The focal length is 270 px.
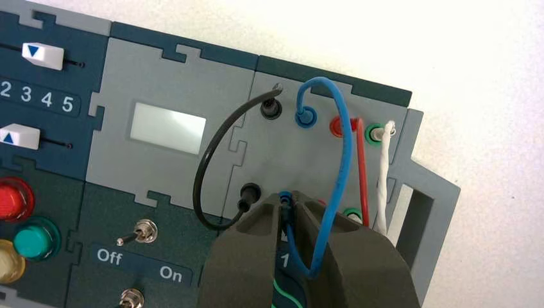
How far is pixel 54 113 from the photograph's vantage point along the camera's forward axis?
0.601 feet

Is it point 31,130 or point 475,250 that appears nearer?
point 31,130

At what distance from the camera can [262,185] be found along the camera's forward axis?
0.180 metres

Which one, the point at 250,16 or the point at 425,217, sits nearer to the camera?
the point at 425,217

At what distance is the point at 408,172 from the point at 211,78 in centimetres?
14.0

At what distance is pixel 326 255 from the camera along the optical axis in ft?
0.269

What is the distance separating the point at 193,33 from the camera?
25.3 cm

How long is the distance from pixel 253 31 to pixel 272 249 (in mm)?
223

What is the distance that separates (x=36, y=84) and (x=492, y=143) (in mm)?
372

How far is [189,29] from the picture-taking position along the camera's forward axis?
0.253 meters

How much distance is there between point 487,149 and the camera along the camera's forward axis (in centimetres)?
25.2

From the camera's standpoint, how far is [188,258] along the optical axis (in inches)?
7.42

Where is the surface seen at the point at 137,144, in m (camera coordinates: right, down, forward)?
(-0.088, -0.007, 0.182)

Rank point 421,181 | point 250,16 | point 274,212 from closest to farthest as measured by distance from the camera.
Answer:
point 274,212 → point 421,181 → point 250,16

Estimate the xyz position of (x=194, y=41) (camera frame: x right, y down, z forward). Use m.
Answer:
(-0.047, -0.073, 0.173)

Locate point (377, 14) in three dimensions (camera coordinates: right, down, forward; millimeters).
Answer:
(98, -126, 242)

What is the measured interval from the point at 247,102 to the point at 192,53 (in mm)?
54

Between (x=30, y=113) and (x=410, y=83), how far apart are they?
302 mm

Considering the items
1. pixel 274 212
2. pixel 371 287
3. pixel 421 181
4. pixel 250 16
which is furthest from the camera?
pixel 250 16

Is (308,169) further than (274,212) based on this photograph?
Yes

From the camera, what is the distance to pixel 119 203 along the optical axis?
0.187 m

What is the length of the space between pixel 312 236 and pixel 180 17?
24.2 centimetres

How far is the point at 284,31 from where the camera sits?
24.8 cm
